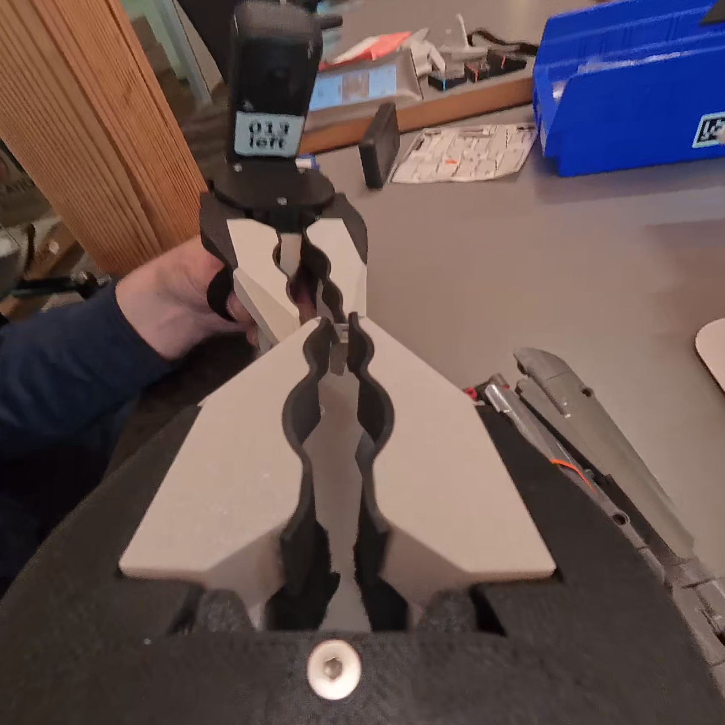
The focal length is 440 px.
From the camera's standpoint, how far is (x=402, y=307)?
40.6 centimetres

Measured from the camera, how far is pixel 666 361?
313mm

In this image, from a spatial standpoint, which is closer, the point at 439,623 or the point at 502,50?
the point at 439,623

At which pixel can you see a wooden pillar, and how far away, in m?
[39,63], 0.511 m

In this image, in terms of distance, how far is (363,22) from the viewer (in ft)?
3.72

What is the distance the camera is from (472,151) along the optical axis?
0.58 metres

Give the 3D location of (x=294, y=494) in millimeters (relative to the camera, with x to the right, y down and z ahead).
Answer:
(-12, 22, 74)

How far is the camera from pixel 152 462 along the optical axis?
7.8cm

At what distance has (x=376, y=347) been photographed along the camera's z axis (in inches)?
4.55

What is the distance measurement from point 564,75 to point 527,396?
0.55 meters

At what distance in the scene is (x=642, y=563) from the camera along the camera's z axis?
0.07 m

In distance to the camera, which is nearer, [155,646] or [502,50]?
[155,646]

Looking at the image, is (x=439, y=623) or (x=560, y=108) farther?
(x=560, y=108)

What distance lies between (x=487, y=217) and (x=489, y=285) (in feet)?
0.37

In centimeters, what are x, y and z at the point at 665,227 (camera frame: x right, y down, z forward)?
(26.2, -11.8, 40.5)

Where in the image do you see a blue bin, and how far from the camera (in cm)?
[669, 85], 41.0 cm

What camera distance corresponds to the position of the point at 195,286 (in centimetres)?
27.5

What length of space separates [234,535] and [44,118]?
2.352ft

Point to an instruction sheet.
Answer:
(463, 154)

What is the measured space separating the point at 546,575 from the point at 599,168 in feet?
1.72
